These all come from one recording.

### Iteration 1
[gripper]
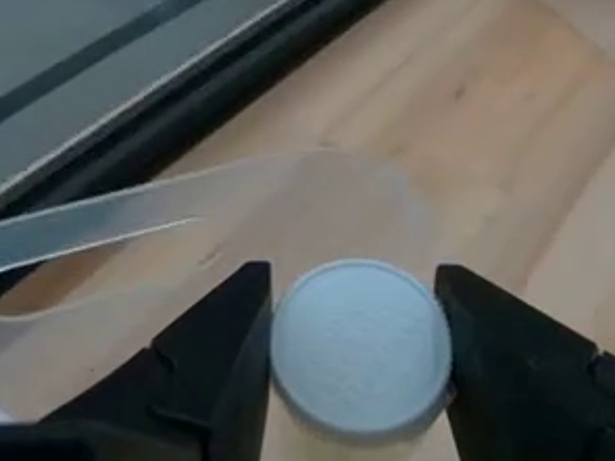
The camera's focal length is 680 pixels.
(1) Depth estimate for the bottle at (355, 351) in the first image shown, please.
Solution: Roughly 3.7 inches.

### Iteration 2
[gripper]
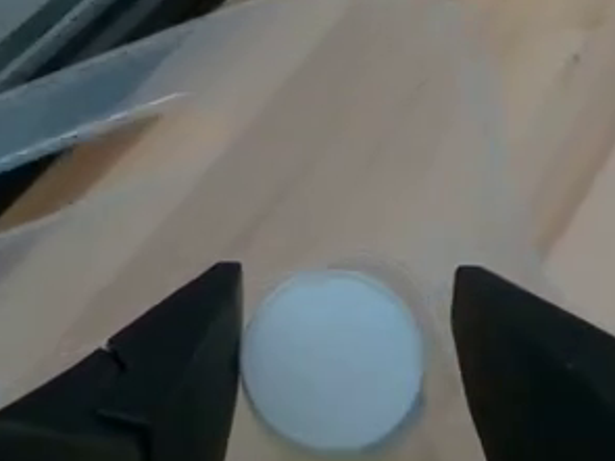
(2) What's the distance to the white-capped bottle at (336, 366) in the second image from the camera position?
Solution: Roughly 3.7 inches.
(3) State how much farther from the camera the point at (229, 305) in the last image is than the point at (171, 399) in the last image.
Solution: Roughly 1.0 inches.
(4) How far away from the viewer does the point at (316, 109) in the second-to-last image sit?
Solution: Roughly 11.2 inches.
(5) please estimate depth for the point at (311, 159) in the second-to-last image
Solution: Roughly 10.4 inches.
